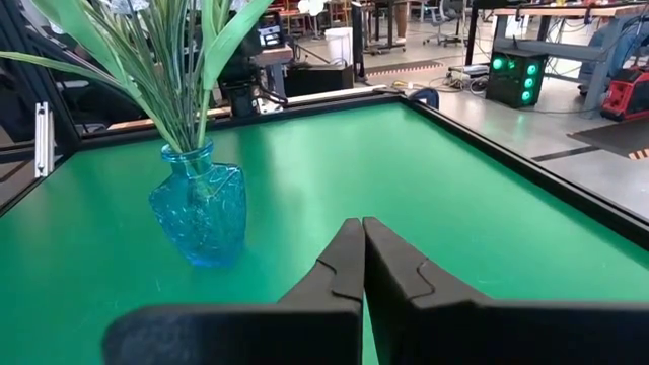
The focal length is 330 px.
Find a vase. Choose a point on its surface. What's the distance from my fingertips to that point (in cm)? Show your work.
Where the fingertips would meet: at (355, 237), depth ≈ 10.9 cm
Vase: at (199, 212), depth ≈ 29.4 cm
Forward = object depth - fingertip depth = 29.4 - 10.9 = 18.5 cm
Right of the fingertips ≈ -12.3 cm
Down from the fingertips ≈ 0.9 cm
Straight-line distance = √(forward² + right² + down²) = √(18.5² + (-12.3)² + 0.9²) = 22.2 cm
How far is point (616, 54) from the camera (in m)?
2.586
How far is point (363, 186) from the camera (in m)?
0.450
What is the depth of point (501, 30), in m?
3.392
